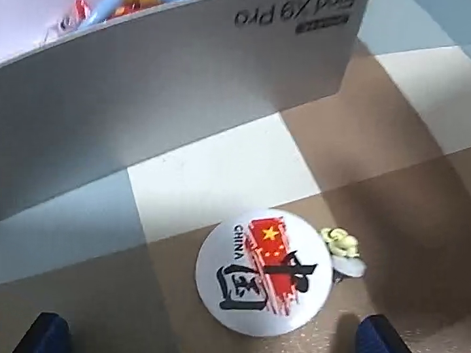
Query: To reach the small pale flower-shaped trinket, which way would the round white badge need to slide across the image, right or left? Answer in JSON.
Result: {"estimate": "right"}
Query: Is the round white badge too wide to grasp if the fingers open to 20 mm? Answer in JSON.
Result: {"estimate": true}
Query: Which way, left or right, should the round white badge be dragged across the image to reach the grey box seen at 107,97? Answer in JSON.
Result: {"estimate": "left"}
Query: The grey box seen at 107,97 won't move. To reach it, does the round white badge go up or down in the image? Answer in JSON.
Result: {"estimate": "up"}
